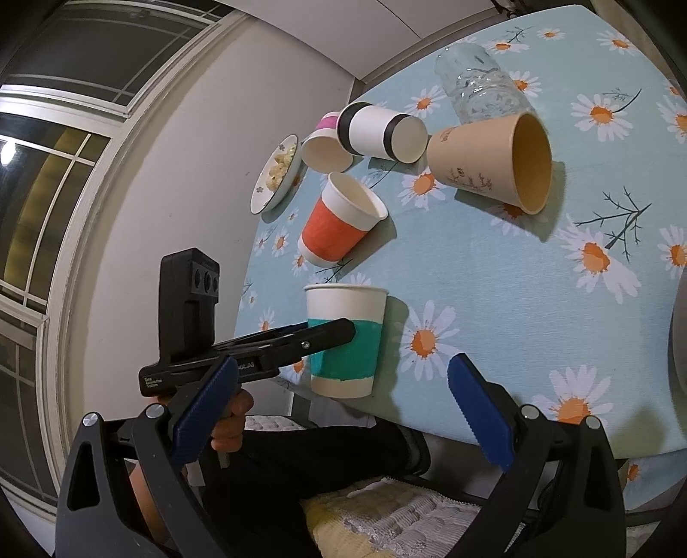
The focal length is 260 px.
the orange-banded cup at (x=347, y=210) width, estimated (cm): 6
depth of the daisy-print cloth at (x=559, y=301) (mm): 127
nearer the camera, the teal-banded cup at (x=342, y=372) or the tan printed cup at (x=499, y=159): tan printed cup
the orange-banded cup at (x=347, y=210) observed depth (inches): 10
